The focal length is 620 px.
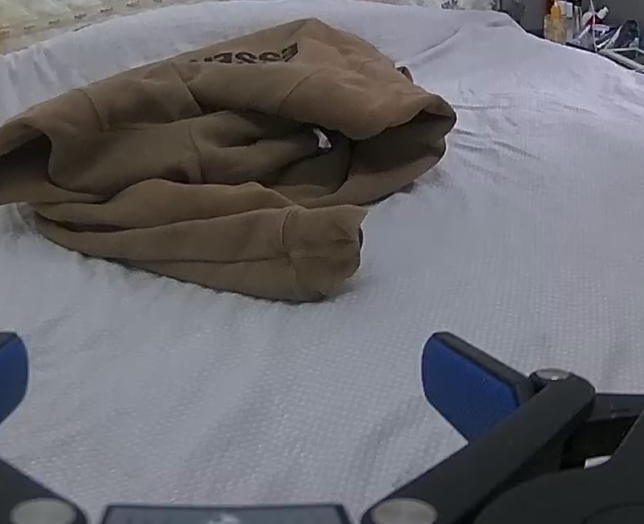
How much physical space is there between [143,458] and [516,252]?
391mm

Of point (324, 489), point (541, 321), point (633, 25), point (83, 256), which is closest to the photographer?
point (324, 489)

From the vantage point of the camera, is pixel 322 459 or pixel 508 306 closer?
pixel 322 459

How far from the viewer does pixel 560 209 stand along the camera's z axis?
64.2 cm

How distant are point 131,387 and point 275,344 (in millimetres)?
120

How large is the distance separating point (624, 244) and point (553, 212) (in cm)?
9.1

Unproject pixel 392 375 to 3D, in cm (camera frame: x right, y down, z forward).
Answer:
(5.4, 8.6, 45.8)

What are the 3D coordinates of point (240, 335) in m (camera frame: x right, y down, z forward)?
(-0.066, 0.061, 0.500)

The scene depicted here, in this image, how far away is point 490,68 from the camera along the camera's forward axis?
103.4 centimetres

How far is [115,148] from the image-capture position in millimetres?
607

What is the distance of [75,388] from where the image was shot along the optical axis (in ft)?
1.469

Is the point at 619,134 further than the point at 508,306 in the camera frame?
Yes

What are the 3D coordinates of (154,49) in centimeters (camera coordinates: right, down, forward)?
(-27.3, -35.2, 95.2)

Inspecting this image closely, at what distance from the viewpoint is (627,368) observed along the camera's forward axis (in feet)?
1.462

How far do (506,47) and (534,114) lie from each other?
0.930 feet

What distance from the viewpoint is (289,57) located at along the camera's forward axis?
2.549 feet

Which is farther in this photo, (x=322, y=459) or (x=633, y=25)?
(x=633, y=25)

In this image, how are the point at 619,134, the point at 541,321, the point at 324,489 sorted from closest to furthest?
the point at 324,489 < the point at 541,321 < the point at 619,134

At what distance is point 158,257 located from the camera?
1.878ft

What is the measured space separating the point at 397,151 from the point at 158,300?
0.307 meters

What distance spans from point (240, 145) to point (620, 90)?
68.2 cm

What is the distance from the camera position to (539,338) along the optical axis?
19.00 inches

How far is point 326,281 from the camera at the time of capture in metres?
0.511
